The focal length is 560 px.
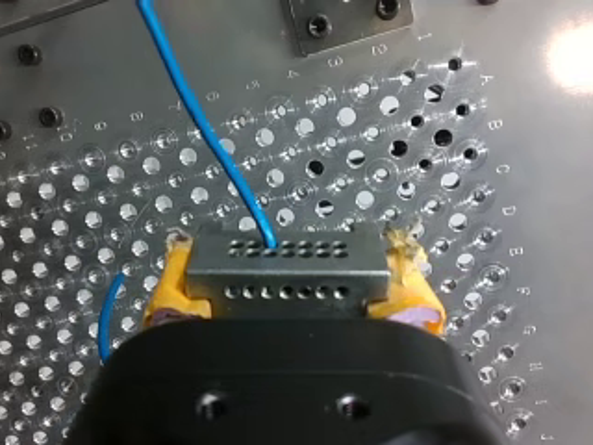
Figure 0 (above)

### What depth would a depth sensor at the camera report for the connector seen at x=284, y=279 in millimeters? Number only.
120

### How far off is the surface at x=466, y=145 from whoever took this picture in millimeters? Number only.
271

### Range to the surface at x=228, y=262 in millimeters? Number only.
123

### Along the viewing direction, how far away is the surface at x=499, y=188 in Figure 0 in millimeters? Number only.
273

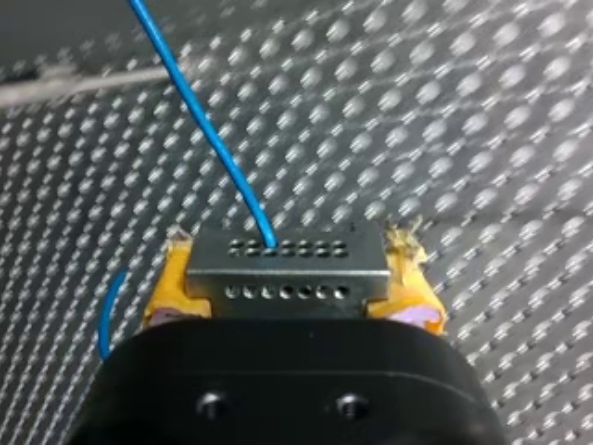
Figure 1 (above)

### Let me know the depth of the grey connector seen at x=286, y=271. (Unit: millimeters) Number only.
121

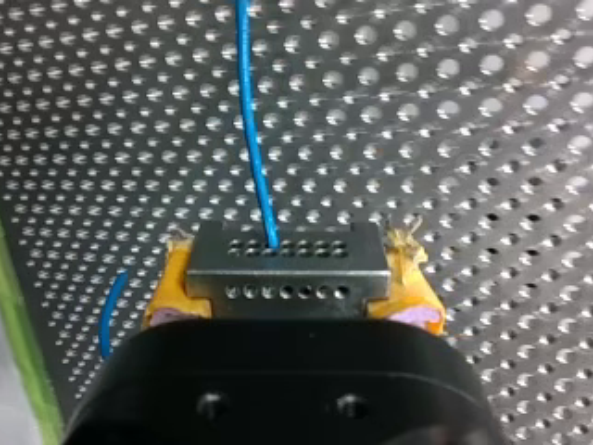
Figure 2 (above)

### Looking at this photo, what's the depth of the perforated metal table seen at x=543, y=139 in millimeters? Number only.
286

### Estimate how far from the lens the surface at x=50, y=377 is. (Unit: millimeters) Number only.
541

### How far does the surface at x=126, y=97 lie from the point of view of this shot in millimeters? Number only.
377

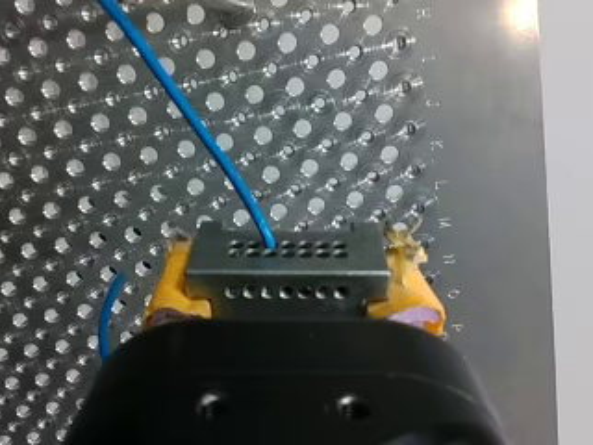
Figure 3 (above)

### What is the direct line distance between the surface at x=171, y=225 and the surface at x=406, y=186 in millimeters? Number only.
130

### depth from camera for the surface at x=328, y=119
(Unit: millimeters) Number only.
295

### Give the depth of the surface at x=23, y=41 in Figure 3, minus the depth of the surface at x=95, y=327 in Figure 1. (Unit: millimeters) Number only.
-164

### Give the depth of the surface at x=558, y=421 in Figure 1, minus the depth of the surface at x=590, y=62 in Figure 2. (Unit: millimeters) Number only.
72

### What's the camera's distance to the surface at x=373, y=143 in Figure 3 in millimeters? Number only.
299

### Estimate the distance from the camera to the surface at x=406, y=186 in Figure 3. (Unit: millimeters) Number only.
305

